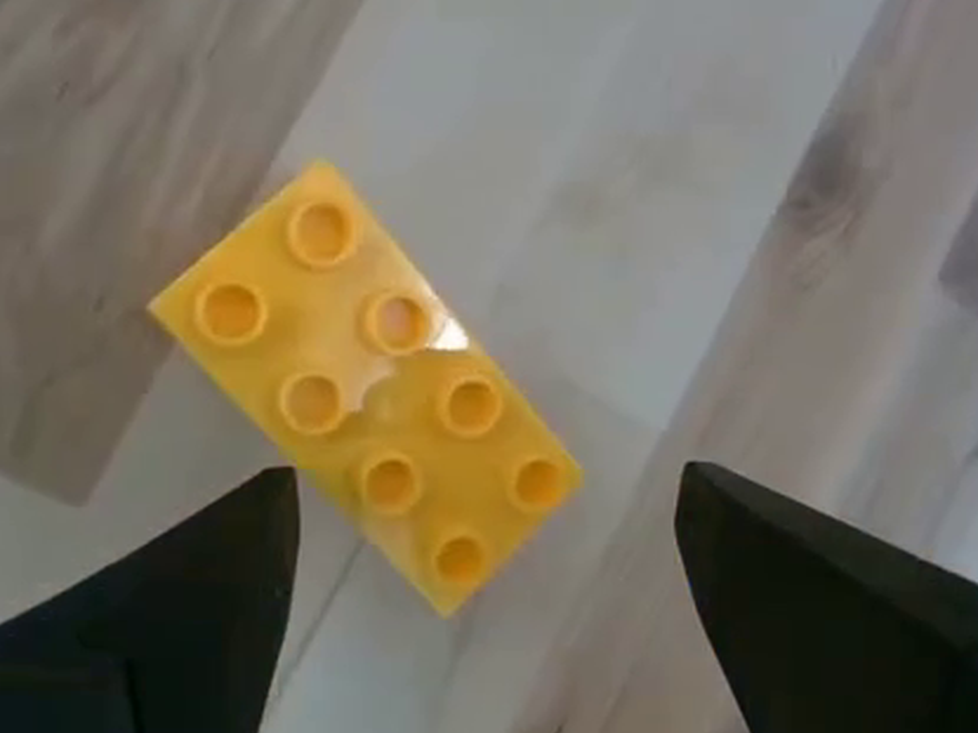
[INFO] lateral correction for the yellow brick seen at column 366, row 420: Left.
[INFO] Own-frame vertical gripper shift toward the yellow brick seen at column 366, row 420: Up.
